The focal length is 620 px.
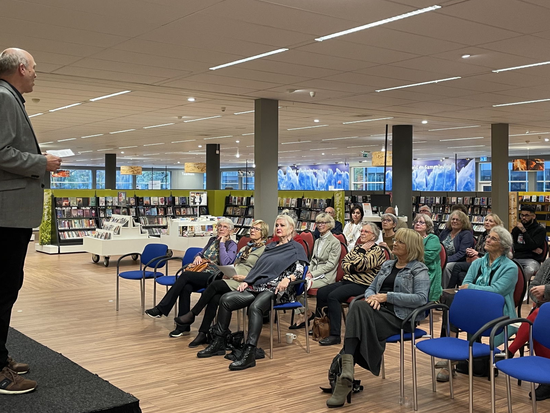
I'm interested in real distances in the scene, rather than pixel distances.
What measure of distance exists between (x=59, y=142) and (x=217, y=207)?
739 centimetres

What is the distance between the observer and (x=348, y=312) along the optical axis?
477 centimetres

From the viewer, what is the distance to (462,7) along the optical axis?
5.66m

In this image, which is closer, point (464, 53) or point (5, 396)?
point (5, 396)

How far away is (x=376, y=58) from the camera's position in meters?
7.85

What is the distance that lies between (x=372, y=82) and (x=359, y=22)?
3.33 m

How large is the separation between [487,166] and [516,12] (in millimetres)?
27492

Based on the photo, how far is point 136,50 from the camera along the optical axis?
7.43 metres

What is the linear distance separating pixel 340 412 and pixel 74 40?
16.1ft

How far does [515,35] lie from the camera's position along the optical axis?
21.9ft

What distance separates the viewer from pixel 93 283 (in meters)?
11.0

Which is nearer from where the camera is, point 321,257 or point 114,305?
point 321,257

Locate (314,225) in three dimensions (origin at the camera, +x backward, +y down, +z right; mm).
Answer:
(-15308, 471, 954)

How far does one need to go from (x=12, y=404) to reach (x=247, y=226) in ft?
40.5

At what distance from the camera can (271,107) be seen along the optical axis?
37.2 feet

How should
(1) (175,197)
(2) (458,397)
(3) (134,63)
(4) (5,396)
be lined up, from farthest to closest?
1. (1) (175,197)
2. (3) (134,63)
3. (2) (458,397)
4. (4) (5,396)

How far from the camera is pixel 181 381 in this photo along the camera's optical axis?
208 inches

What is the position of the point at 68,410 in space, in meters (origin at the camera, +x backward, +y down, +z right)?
(-3.11, 1.01, -1.03)

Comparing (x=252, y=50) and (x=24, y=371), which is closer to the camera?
(x=24, y=371)

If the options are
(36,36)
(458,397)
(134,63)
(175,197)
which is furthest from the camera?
(175,197)

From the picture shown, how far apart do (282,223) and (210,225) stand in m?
7.51

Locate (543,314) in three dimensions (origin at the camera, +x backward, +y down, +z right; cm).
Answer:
(-429, 73, 182)

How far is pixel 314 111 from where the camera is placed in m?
12.9
